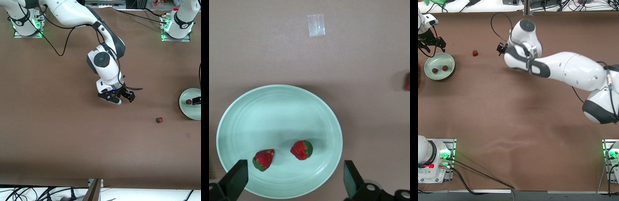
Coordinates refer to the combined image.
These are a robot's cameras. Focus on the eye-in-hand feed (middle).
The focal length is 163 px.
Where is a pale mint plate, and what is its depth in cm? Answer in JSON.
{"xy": [280, 113], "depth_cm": 26.2}
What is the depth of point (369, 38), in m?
0.246
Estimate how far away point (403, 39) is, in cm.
24.8
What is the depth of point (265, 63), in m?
0.249
